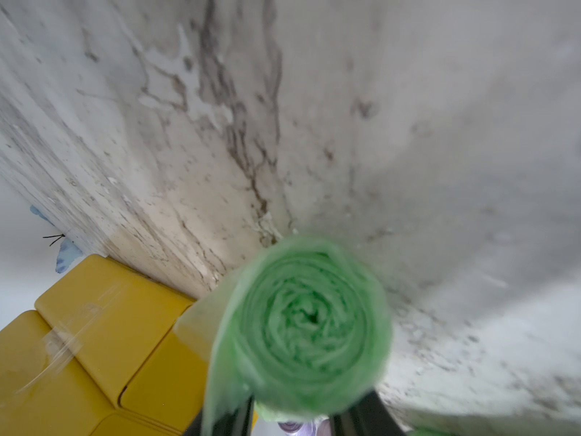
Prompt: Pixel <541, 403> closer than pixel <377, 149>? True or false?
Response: False

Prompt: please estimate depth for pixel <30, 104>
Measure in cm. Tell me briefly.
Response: Maybe 10.3cm.

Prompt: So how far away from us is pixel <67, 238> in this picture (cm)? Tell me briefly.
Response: Pixel <67, 238> sits about 41.5cm away.

